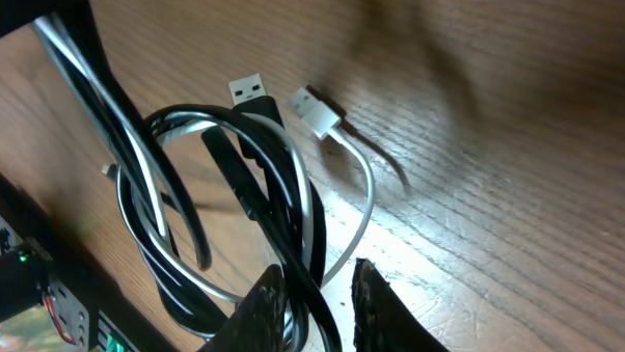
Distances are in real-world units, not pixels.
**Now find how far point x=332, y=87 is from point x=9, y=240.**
I get 0.417 metres.

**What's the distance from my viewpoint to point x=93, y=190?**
Depth: 0.300 metres.

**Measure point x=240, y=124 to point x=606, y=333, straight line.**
Around 0.153 metres.

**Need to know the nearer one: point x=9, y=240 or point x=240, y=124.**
Point x=240, y=124, it seems.

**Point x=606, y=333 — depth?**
Estimated at 0.126 metres.

